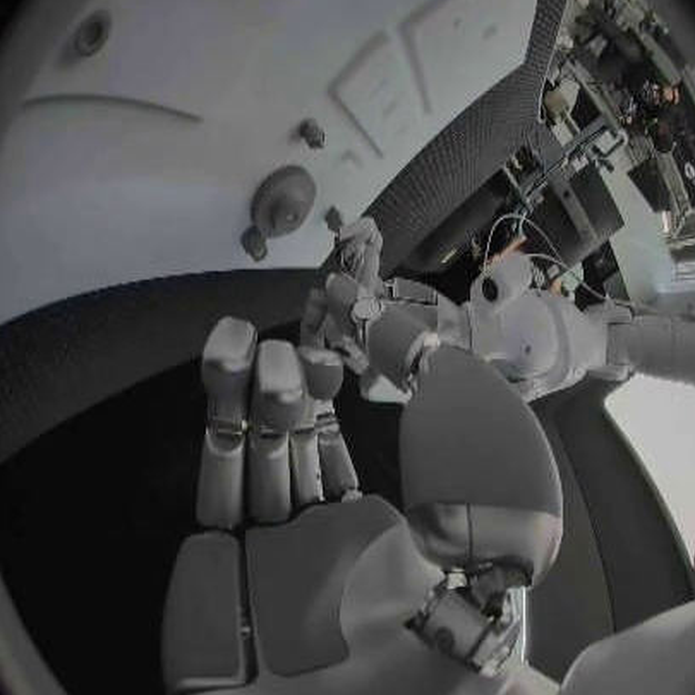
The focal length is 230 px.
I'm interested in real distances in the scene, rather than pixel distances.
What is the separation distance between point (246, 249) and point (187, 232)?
5.7 centimetres

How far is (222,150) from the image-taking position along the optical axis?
0.375ft

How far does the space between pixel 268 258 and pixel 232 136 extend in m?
0.14

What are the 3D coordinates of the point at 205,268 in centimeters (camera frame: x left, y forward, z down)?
(12.9, 18.5, -5.8)

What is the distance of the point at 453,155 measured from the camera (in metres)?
0.30

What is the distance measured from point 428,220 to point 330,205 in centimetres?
36.7

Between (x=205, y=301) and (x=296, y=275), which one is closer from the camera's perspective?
(x=205, y=301)

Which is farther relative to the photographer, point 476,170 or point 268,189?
point 476,170

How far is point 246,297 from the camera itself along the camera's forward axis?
286mm

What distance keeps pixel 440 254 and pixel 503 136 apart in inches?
41.90

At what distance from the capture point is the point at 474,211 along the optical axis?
1.16 meters

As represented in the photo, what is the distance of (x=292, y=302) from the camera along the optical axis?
41.0cm

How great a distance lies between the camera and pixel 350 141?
17.7 cm

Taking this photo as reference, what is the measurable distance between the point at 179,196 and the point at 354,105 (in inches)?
5.14

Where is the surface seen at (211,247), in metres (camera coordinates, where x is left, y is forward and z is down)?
(0.116, 0.174, -0.069)

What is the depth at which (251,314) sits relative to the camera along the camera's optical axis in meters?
0.34

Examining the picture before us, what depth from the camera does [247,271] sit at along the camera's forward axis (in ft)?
0.80

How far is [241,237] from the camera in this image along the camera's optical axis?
19.1 centimetres

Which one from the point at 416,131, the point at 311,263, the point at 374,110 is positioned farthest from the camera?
the point at 311,263

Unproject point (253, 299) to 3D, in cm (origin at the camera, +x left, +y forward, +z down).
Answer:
(12.9, 30.2, -5.3)

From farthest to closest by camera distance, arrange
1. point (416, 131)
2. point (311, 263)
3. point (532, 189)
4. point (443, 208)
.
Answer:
point (532, 189)
point (443, 208)
point (311, 263)
point (416, 131)

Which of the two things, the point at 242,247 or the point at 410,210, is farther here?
the point at 410,210

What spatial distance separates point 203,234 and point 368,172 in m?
0.17
